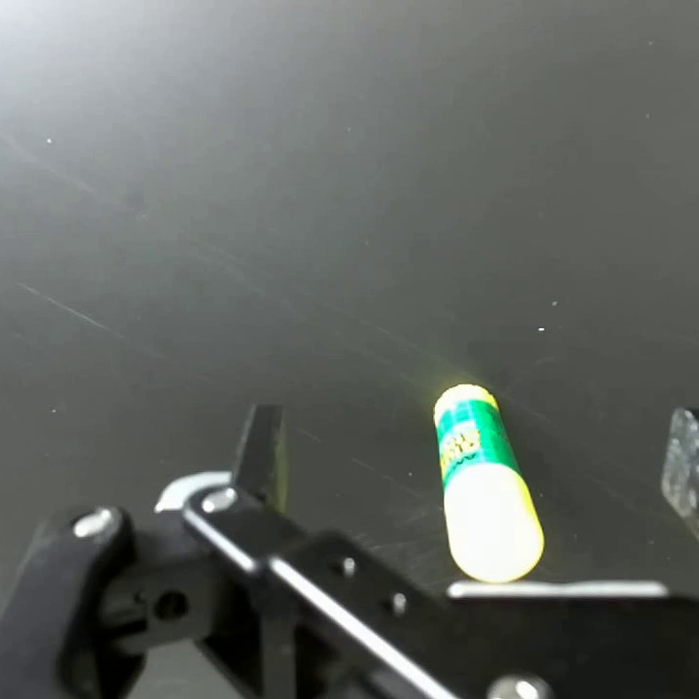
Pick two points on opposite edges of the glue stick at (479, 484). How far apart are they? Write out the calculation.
Real span ≈ 2.8 cm
Endpoints: (443, 496), (518, 472)
Apparent span = √((518 − 443)² + (496 − 472)²) = 79 px
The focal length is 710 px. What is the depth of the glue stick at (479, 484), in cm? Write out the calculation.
Distance = focal length × real span / apparent span = 710 × 2.8 / 79 = 25.2 cm
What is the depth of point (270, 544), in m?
0.102
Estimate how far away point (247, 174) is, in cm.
31.4
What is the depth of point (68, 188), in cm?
32.2
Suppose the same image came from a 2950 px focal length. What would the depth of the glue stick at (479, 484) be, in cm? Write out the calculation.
Distance = focal length × real span / apparent span = 2950 × 2.8 / 79 = 104.6 cm
